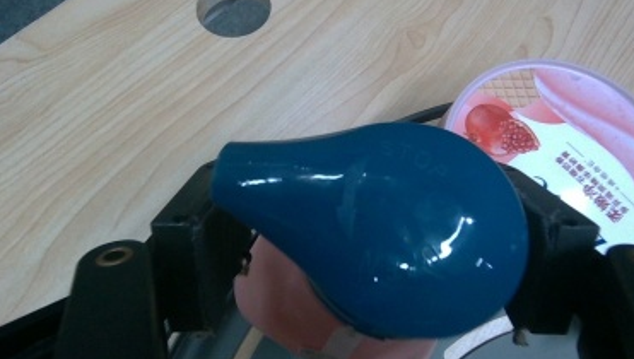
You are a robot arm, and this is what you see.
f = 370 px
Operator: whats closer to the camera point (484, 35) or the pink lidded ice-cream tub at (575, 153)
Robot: pink lidded ice-cream tub at (575, 153)
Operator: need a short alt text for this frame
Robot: A shiny blue spout-shaped top between black gripper fingers, with a pink tub and a wood-grain surface behind.
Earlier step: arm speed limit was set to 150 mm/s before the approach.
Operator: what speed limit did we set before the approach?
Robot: 150 mm/s
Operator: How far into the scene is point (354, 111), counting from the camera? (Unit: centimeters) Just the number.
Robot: 23
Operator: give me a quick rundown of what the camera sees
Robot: A glossy dark blue, teardrop-shaped top on a pinkish object sits between two black gripper parts. Behind it on the right is a pink tub with printed fruit and writing on its lid. They're over a light wood-grain surface with a round hole near the top.
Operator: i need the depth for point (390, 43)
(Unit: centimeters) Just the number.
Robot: 24
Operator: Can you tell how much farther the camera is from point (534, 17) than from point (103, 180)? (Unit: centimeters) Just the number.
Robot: 5
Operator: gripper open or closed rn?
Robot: Partly open, around the object
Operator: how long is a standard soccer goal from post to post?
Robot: A standard full-size soccer goal is 7.32 m (8 yards) wide between the posts.
